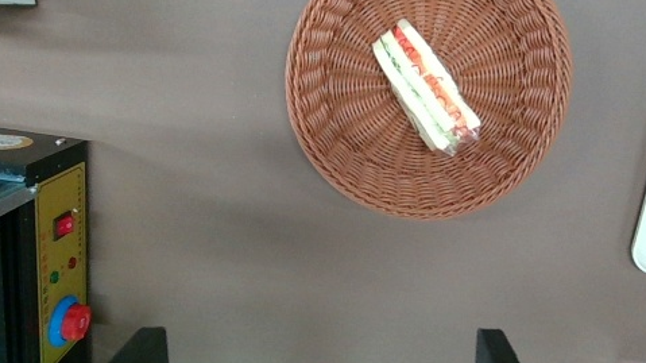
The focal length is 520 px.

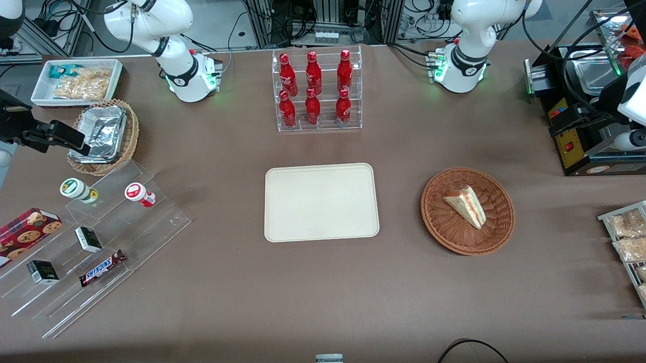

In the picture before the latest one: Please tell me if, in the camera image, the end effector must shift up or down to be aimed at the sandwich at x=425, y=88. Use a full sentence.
In the wrist camera image, pointing straight at the sandwich at x=425, y=88 requires the gripper to move up.
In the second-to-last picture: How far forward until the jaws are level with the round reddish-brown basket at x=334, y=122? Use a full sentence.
The round reddish-brown basket at x=334, y=122 lies ahead of the gripper tips, along the gripper axis, by 44.1 cm.
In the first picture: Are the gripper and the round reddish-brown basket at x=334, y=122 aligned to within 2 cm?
no
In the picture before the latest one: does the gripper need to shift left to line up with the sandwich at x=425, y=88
no
